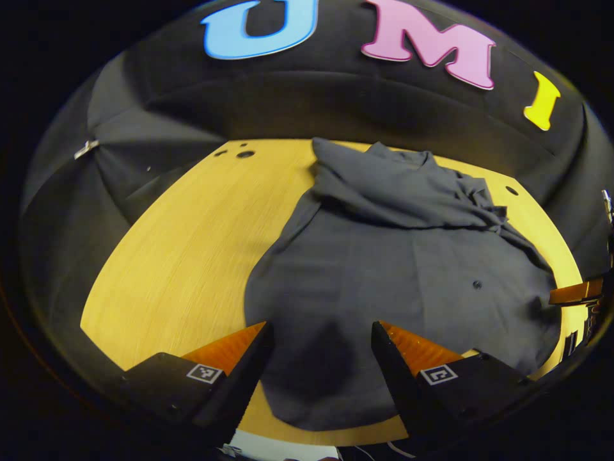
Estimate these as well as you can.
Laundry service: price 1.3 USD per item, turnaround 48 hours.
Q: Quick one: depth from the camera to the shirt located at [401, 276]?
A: Estimated at 0.226 metres.
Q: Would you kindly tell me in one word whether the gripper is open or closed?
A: Open
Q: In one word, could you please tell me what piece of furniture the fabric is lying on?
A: Table
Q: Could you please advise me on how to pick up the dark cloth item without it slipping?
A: Please pinch a raised fold of the fabric firmly and lift it slowly.
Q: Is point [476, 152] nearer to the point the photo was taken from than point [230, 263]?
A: no
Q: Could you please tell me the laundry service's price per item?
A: The laundry service costs 1.3 USD per item.
